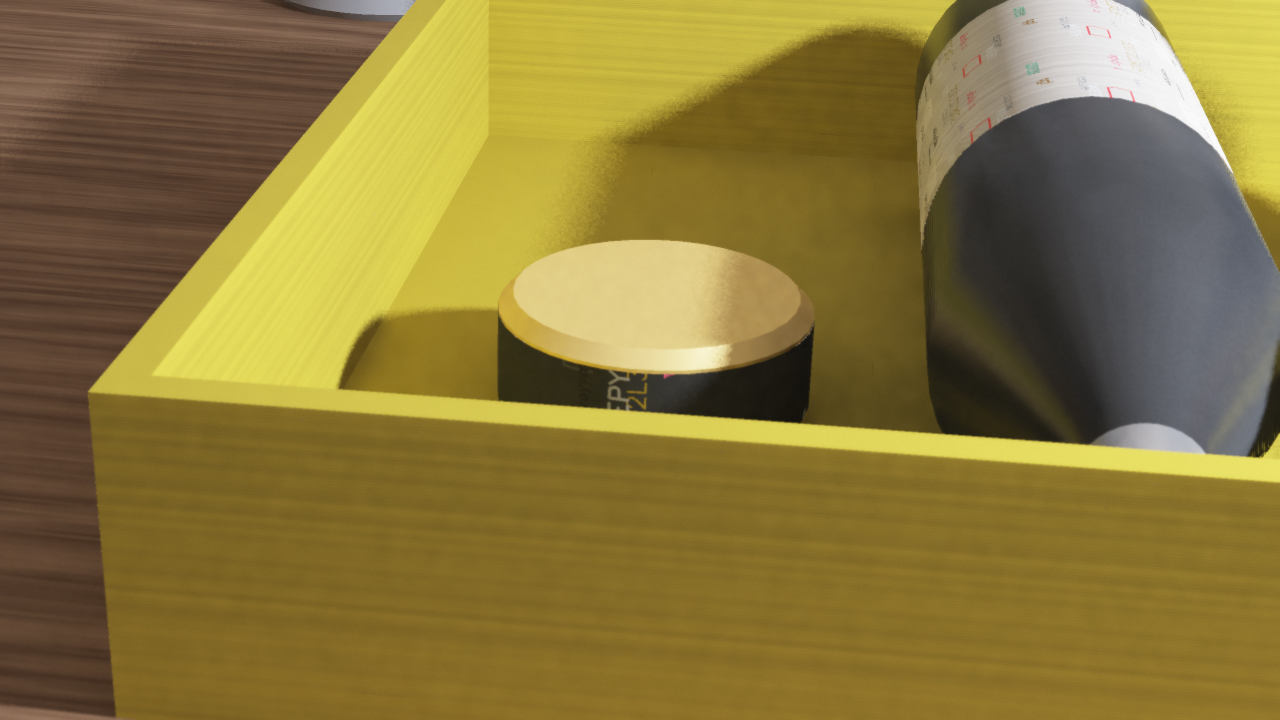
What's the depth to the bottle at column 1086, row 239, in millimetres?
471
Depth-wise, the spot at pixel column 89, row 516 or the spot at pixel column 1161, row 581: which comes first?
spot at pixel column 1161, row 581
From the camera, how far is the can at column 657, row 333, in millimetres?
527
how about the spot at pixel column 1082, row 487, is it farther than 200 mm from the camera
yes
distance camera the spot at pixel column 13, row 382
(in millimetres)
578
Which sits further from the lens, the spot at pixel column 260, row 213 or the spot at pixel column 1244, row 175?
spot at pixel column 1244, row 175
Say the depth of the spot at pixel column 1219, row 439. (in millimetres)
447
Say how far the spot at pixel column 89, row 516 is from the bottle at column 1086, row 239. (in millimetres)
249
